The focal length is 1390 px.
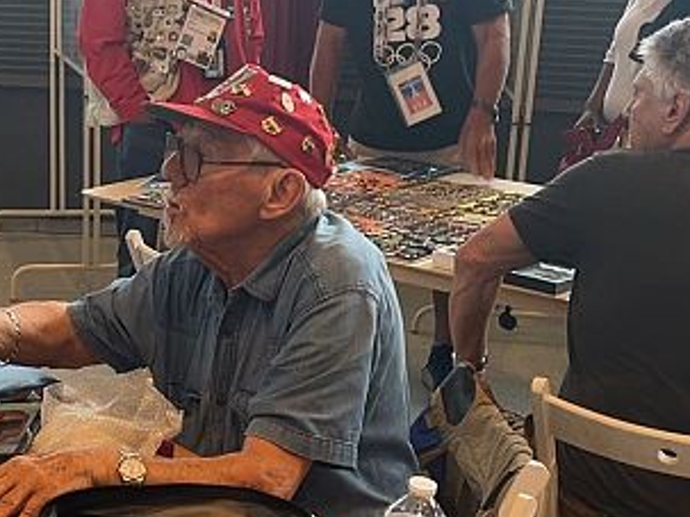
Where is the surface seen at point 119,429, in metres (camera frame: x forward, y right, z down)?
(1.88, -0.31, 0.23)

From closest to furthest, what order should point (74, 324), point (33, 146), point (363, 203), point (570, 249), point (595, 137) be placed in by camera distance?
point (74, 324) < point (570, 249) < point (363, 203) < point (595, 137) < point (33, 146)

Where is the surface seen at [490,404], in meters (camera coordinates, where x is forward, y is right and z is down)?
(2.26, 0.23, 0.23)

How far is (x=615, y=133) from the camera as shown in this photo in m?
4.71

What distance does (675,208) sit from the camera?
2578mm

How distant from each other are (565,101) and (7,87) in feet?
8.11

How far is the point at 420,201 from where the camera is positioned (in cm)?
389

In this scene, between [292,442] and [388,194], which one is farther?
[388,194]

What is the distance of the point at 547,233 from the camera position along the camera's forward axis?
2747 millimetres

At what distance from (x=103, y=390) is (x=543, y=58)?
4.38 metres

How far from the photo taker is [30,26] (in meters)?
6.23

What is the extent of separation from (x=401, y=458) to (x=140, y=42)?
8.34 feet

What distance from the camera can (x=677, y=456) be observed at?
226cm

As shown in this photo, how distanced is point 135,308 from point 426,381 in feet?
7.15

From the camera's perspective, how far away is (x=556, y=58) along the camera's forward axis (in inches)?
241

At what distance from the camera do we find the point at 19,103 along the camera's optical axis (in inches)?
251

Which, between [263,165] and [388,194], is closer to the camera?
[263,165]

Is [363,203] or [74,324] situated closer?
[74,324]

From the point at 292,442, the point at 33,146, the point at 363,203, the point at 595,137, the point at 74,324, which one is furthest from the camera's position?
the point at 33,146

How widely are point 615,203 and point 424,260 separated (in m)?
0.77

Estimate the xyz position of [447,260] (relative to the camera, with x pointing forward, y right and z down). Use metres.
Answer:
(3.33, 0.23, 0.01)

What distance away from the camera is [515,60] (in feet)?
19.0

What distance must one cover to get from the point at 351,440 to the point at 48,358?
0.64 m
